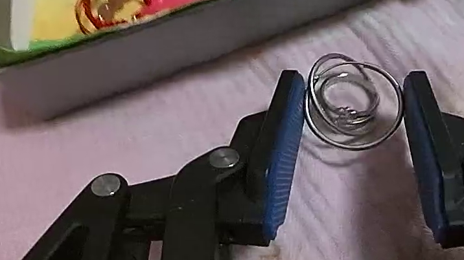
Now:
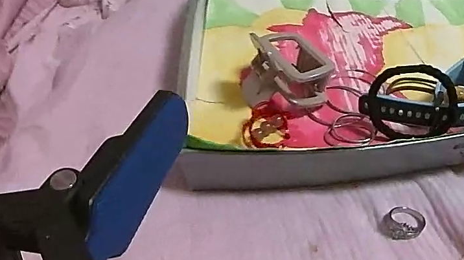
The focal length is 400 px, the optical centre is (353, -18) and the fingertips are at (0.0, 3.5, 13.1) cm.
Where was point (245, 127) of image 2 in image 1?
[82, 4]
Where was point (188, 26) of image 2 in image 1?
out of view
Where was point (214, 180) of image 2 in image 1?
[61, 97]
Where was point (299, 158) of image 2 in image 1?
[162, 26]
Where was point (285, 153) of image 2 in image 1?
[140, 26]
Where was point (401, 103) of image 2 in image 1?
out of view
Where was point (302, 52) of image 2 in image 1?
out of view
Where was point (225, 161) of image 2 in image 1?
[61, 65]
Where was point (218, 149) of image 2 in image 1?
[50, 50]
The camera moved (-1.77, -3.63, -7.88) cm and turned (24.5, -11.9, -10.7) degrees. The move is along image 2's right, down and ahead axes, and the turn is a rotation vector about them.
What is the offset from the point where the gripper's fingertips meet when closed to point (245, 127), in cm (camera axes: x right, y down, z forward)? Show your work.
Match in image 1: (82, 4)
Lens distortion: too large to triangulate
Depth by eye ~ 22.1 cm
Right of the camera ~ -6.4 cm
Down from the camera ~ 8.7 cm
Offset = (right, down, depth) - fingertips = (-6.4, 8.7, 22.1) - (0.0, 3.5, 13.1) = (-6.4, 5.2, 9.0) cm
If I closed now, would that point be between the fingertips? no
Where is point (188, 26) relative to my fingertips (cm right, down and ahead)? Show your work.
Match in image 1: out of view, so can't triangulate
Depth by eye ~ 28.7 cm
Right of the camera ~ -12.6 cm
Down from the camera ~ 3.4 cm
Offset = (right, down, depth) - fingertips = (-12.6, 3.4, 28.7) - (0.0, 3.5, 13.1) = (-12.6, -0.1, 15.6) cm
If I closed now, would that point be between the fingertips? no
